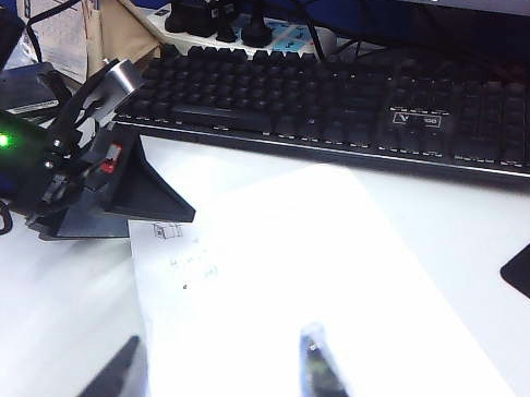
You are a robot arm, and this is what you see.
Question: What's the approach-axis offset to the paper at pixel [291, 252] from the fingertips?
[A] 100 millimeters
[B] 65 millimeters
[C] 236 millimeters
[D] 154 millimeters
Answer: [C]

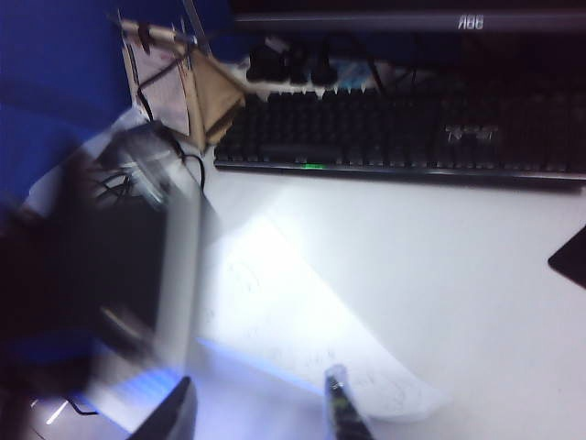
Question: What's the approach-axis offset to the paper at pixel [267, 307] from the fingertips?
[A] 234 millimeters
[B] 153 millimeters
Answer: [A]

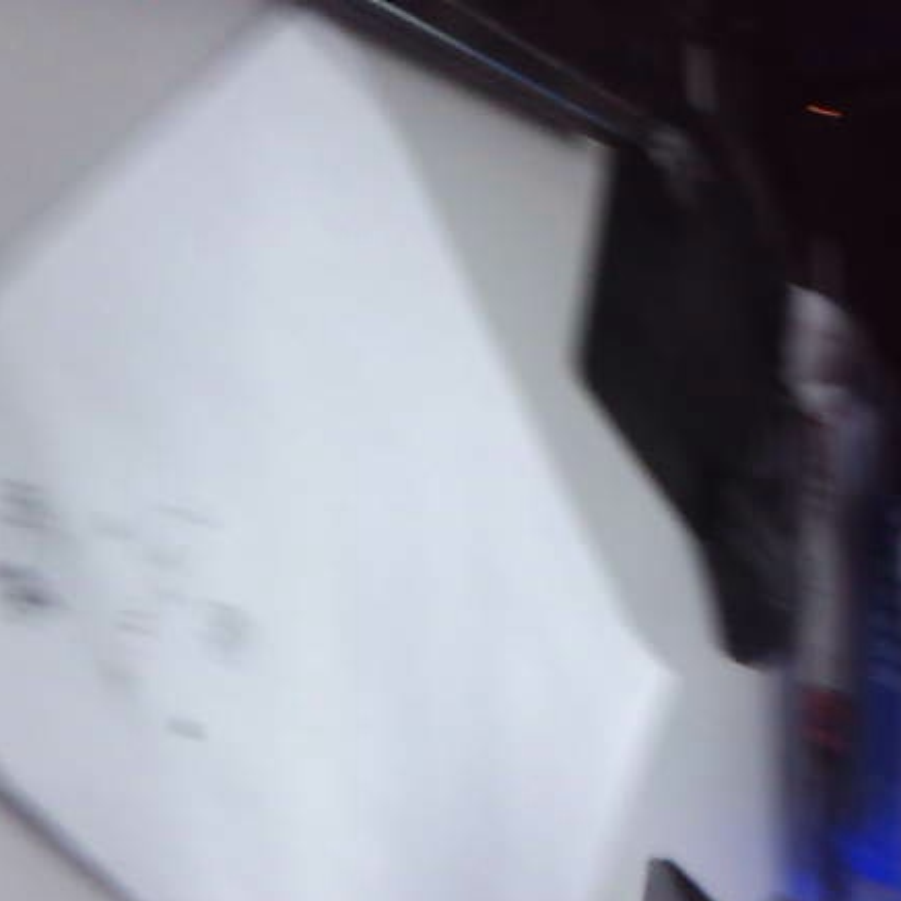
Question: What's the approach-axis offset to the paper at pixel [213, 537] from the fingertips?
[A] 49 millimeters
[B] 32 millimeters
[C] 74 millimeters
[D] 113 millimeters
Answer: [D]

